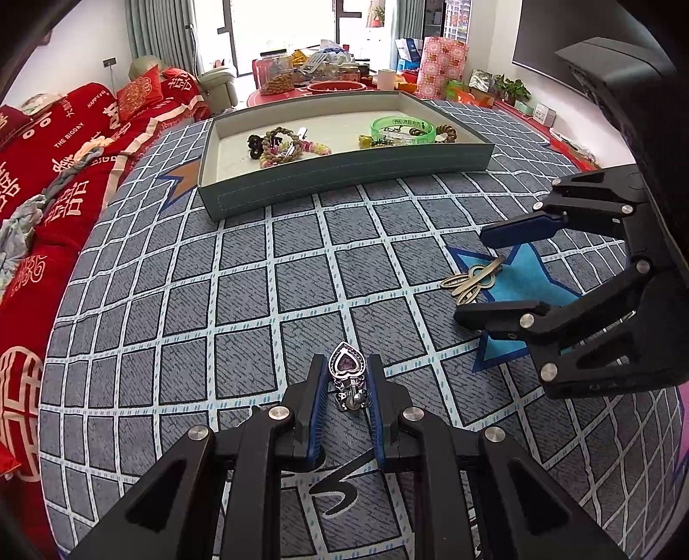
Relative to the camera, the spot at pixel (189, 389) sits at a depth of 11.9 cm.
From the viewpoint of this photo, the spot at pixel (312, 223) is 18.7 cm away.
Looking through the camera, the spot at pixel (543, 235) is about 13.0 cm away.
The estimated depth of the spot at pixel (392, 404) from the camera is 8.6 cm.
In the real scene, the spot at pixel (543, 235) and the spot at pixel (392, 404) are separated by 13.8 cm, point to point.
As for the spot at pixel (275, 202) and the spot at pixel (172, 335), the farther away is the spot at pixel (275, 202).
